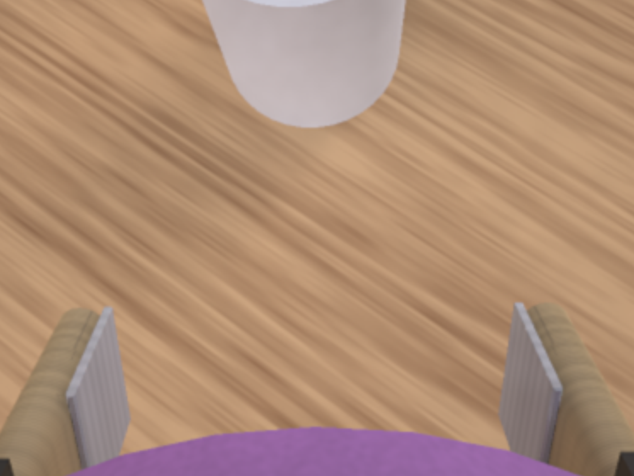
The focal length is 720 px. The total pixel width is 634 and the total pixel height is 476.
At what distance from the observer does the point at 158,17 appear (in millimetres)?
281

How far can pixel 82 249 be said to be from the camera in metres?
0.26

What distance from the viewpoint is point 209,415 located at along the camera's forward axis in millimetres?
245

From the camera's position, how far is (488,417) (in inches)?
9.44

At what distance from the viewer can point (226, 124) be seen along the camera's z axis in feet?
0.88

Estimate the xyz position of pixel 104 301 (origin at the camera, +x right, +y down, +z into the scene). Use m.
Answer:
(-0.076, 0.023, 0.256)

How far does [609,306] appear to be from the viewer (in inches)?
9.68

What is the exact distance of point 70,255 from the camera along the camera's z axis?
26.0 centimetres

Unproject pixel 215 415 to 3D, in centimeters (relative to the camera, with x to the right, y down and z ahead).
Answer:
(-3.5, 6.0, 24.5)

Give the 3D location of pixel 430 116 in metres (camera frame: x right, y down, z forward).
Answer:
(0.042, -0.045, 0.265)

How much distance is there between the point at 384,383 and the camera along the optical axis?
244 millimetres

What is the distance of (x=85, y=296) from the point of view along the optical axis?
0.841 feet
